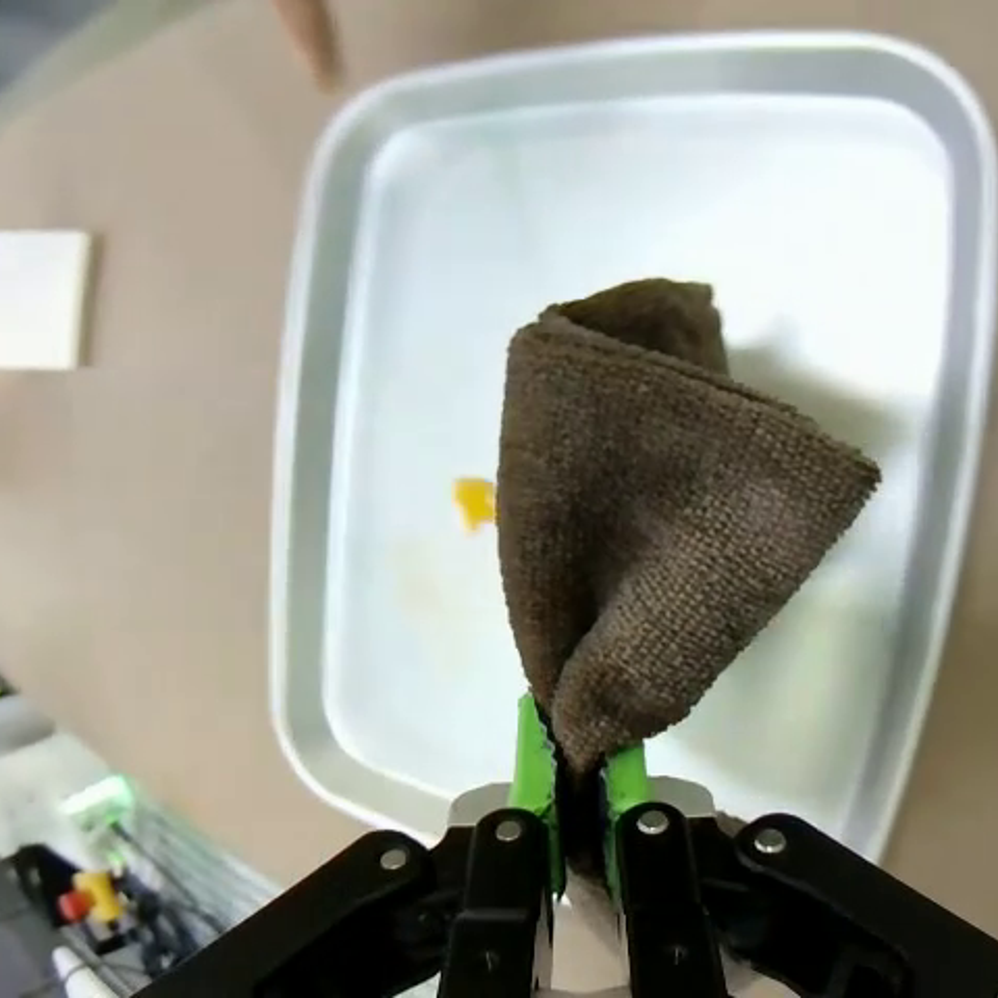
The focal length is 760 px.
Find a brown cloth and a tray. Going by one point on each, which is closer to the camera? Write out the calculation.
Brown cloth: pixel (672, 500), depth ≈ 11.7 cm
Tray: pixel (811, 175), depth ≈ 23.0 cm
Comparison: 11.7 < 23.0
Closer: brown cloth
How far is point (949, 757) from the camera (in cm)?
23.1
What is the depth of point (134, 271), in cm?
45.7
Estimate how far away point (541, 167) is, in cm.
27.9
